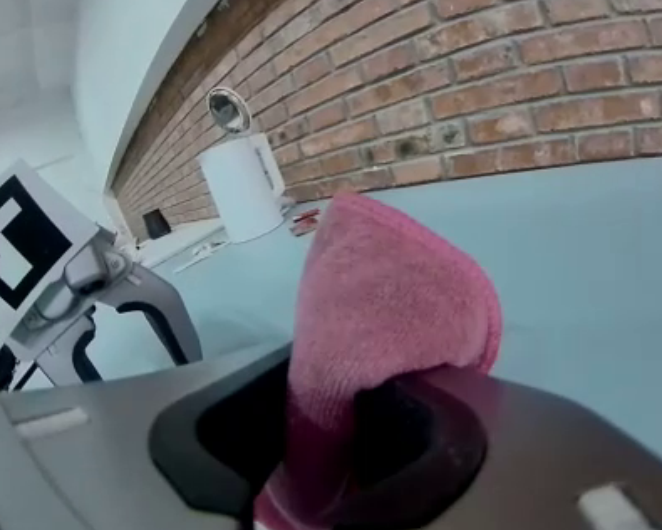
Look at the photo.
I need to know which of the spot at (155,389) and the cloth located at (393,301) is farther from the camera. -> cloth located at (393,301)
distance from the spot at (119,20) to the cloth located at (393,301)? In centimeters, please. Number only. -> 156.4
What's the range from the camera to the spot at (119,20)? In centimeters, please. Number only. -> 60.9
